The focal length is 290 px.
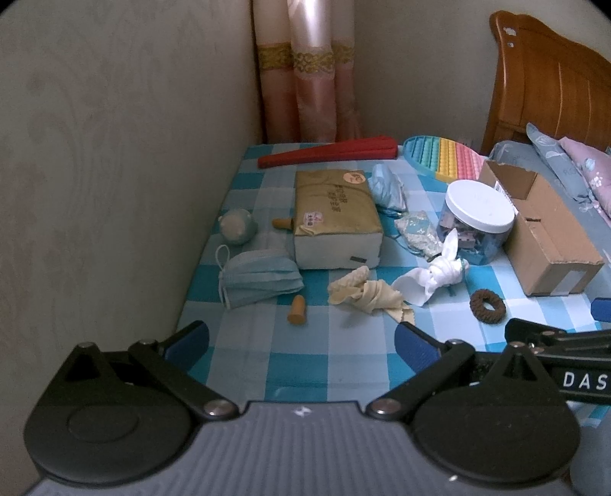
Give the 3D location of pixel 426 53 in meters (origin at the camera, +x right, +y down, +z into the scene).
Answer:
(0.512, -0.835, 0.874)

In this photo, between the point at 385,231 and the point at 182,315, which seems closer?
the point at 182,315

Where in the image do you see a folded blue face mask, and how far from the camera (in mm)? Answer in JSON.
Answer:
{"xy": [259, 277], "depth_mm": 286}

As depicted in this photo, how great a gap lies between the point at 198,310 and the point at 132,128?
199 mm

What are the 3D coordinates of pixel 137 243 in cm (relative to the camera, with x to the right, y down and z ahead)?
(-14.4, -1.0, 21.9)

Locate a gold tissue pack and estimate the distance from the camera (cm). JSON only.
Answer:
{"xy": [334, 218], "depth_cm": 29.8}

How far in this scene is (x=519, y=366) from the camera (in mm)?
69

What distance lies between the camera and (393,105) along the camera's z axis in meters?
1.07

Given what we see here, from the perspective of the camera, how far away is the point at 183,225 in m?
0.30

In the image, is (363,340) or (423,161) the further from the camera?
(423,161)

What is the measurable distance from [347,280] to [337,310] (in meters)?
0.04

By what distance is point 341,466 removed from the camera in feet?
0.13

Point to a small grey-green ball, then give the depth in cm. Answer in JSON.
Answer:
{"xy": [236, 227], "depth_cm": 33.5}

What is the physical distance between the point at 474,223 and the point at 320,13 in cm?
49.1

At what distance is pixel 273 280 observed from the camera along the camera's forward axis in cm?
28.8

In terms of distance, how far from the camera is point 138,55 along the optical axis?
0.17 meters

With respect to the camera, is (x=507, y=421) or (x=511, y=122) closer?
(x=507, y=421)

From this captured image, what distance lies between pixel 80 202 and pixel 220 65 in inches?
13.71

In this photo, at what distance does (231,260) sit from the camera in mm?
297

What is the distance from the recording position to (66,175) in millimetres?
129
